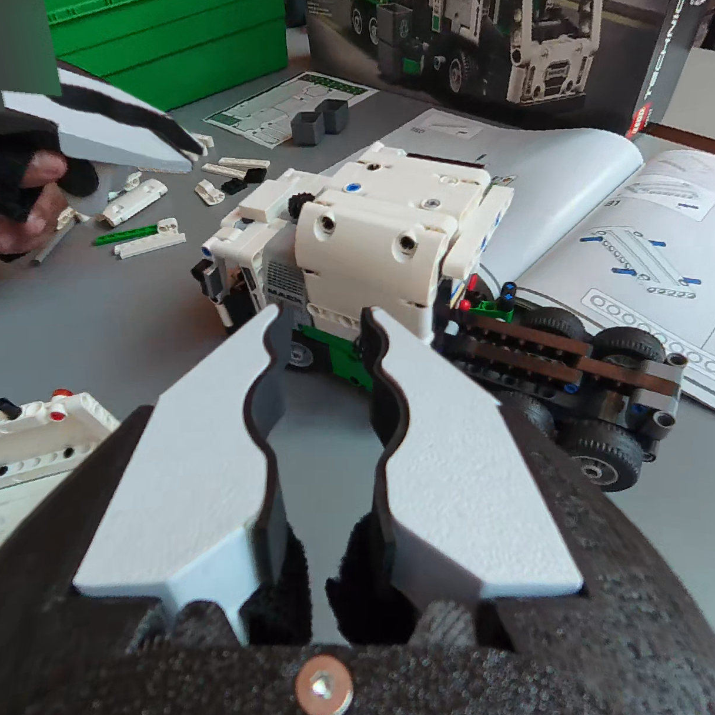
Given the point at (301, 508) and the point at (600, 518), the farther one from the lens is the point at (301, 508).
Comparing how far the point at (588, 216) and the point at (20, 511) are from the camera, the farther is the point at (588, 216).
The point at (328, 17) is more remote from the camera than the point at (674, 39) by 0.16 metres.
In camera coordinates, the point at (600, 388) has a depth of 0.21 metres.
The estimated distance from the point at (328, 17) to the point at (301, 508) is 0.50 metres.
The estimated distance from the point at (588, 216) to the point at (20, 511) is 0.34 metres.
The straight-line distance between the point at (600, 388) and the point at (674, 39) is 0.27 metres.
